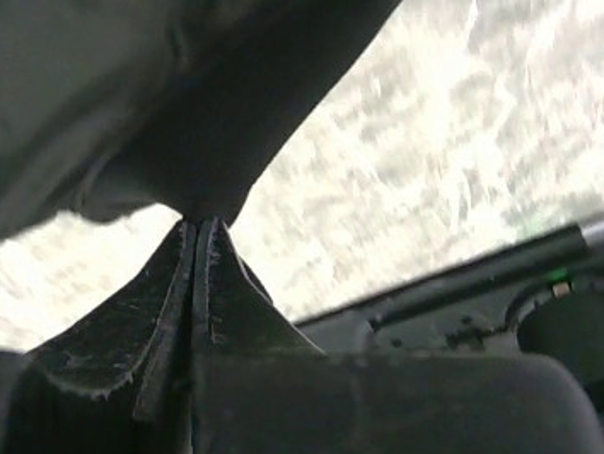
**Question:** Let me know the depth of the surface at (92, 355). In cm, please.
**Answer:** 7.6

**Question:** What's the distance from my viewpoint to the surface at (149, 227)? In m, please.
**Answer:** 0.333

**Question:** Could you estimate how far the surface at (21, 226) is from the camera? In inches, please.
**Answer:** 12.5

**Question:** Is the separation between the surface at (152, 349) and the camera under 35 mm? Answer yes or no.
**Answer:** no

